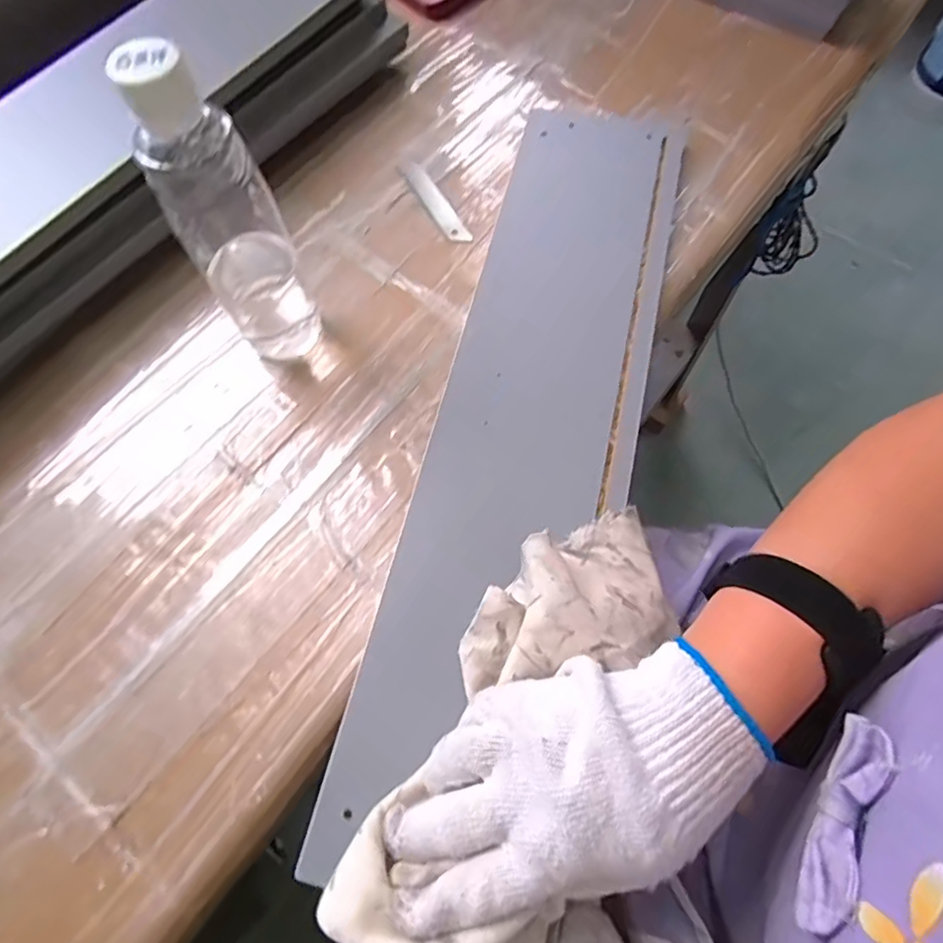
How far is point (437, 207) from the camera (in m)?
0.45
